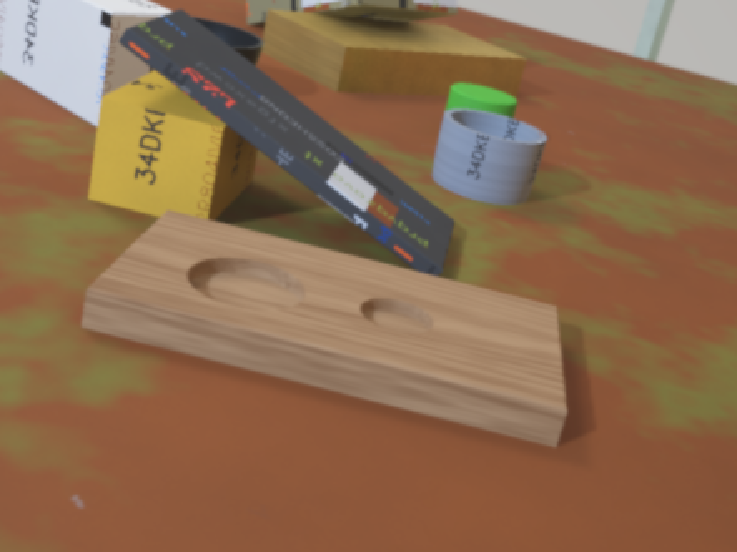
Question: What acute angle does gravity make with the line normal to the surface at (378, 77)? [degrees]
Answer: 90

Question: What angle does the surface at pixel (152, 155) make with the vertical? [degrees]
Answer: 0

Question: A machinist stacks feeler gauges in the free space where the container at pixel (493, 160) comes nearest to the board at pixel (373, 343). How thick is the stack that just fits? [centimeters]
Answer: 11

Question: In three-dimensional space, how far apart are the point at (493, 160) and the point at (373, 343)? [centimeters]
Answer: 16

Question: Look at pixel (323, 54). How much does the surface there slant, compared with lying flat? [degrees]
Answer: 90

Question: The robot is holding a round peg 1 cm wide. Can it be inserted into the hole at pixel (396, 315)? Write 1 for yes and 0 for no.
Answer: 1

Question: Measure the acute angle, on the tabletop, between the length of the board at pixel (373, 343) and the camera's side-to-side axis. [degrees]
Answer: 8

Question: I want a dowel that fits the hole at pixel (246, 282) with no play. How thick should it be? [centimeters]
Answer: 3

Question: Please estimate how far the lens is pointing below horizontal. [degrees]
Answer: 23

